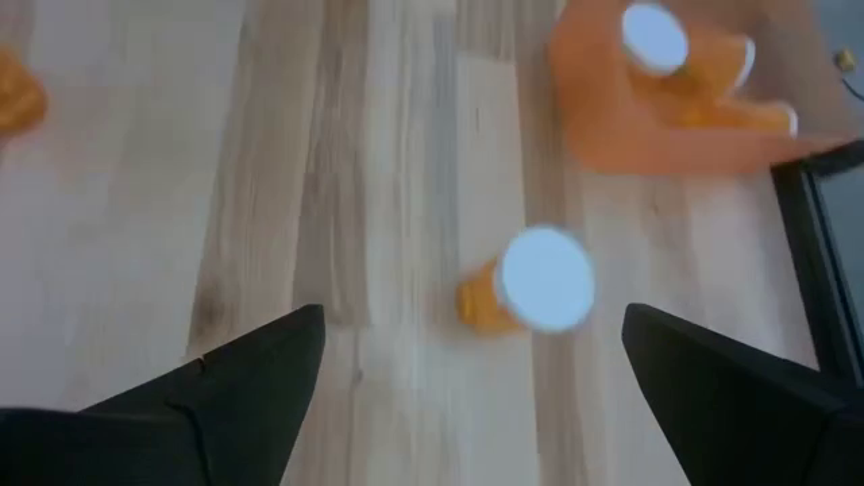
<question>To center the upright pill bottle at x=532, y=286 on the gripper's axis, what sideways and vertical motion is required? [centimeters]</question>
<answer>Move the gripper 3.1cm right and 2.5cm down.</answer>
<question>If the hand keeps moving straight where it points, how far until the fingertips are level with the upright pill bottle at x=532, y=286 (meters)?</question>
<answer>0.069m.</answer>
